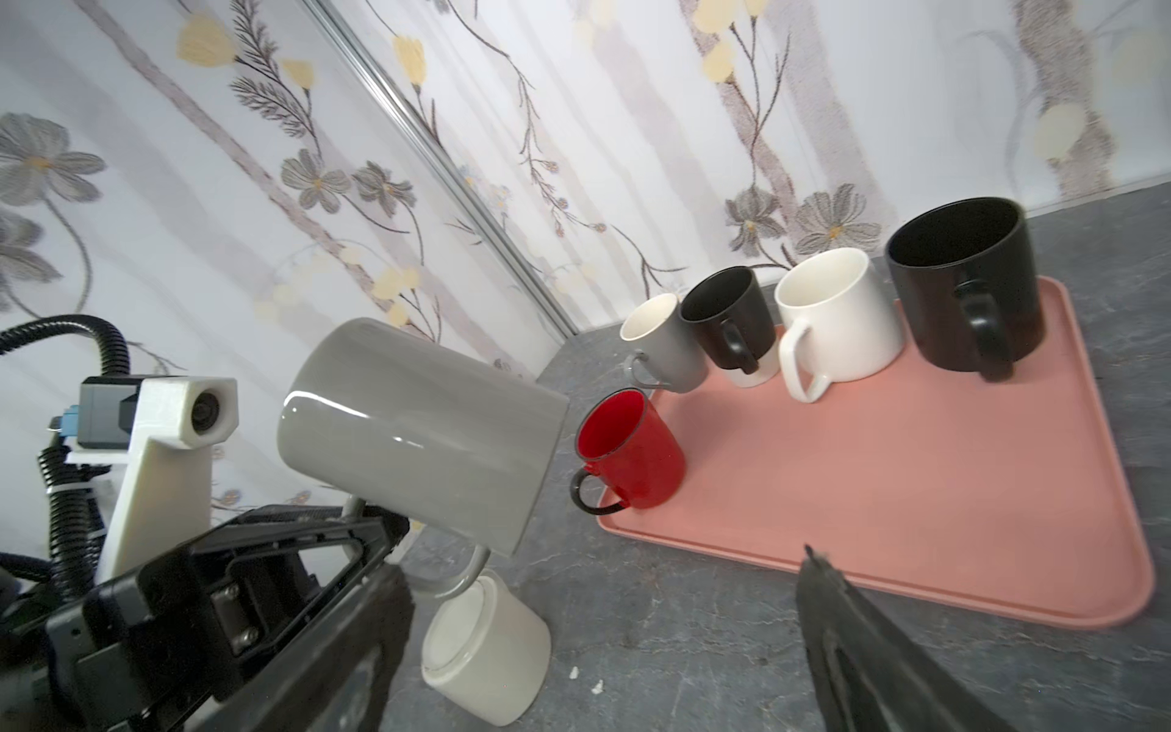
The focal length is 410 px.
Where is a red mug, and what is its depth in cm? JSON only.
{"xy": [630, 450], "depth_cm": 38.3}
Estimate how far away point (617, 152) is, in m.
0.648
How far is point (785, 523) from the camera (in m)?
0.326
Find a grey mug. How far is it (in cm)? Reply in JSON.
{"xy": [418, 430], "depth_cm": 18.1}
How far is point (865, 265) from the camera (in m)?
0.353
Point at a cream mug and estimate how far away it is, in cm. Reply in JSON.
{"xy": [485, 647], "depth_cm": 33.1}
